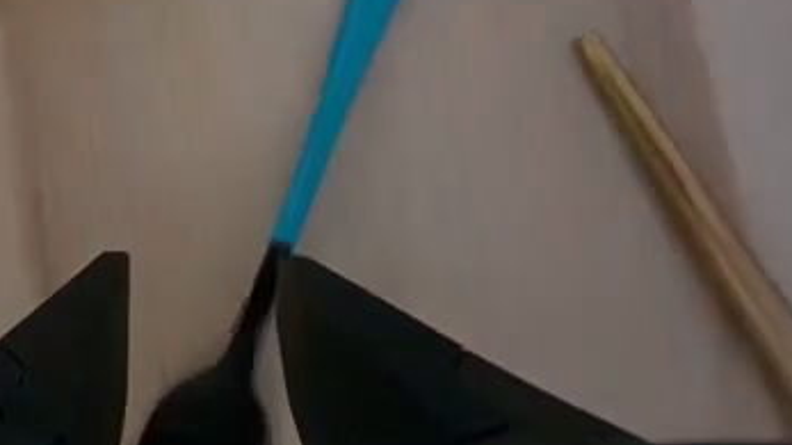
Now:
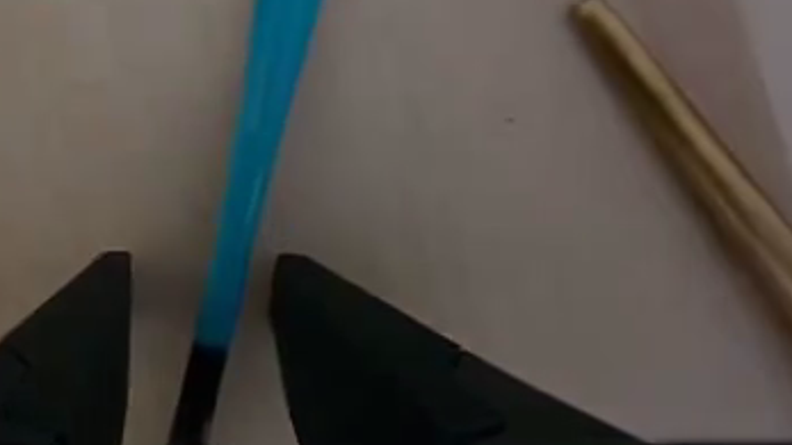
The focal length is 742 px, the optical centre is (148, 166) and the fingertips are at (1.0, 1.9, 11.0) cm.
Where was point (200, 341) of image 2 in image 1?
[275, 237]
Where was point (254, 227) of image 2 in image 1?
[321, 172]
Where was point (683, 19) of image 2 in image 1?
[657, 59]
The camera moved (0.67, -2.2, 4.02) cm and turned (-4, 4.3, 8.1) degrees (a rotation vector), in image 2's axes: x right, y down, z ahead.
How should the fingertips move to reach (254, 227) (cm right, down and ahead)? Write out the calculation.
Same point in image 1: (321, 172)
Lens distortion: small
Corrected for the turn = (321, 172) rotated by (4, -4.3, -8.1) degrees = (259, 100)
Parallax in y = 100 - 227 = -127 px
Pixels from centre = 100 - 166 = -66 px
Depth = (focal length × move down - pixels from centre × move ahead) / parallax = (742 × (-2.2) - (-66) × 4.02) / (-127) = (-1632.4 - (-265.32)) / (-127) = -1367.08 / (-127) = 10.8 cm
Right of the camera = (x - centre x) × depth / focal length = (254 - 148) × 10.8 / 742 = 1.5 cm
Down from the camera = (y - centre y) × depth / focal length = (227 - 166) × 10.8 / 742 = 0.9 cm
Offset = (right, down, depth) - fingertips = (1.5, 0.9, 10.8) - (1.0, 1.9, 11.0) = (0.5, -1.0, -0.2) cm
Would closing now pinch that exact spot? maybe
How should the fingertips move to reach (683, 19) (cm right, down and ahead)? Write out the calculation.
Same point in image 1: (657, 59)
Lens distortion: small
Corrected for the turn = (657, 59) rotated by (4, -4.3, -8.1) degrees = (563, -53)
Parallax in x = 563 - 683 = -120 px
Pixels from centre = 563 - 148 = 415 px
Depth = (focal length × move right - pixels from centre × move ahead) / parallax = (742 × 0.67 - 415 × 4.02) / (-120) = (497.14 - 1668.3) / (-120) = -1171.16 / (-120) = 9.8 cm
Right of the camera = (x - centre x) × depth / focal length = (683 - 148) × 9.8 / 742 = 7.1 cm
Down from the camera = (y - centre y) × depth / focal length = (19 - 166) × 9.8 / 742 = -1.9 cm
Offset = (right, down, depth) - fingertips = (7.1, -1.9, 9.8) - (1.0, 1.9, 11.0) = (6.1, -3.8, -1.2) cm
Would closing now pinch that exact spot? no
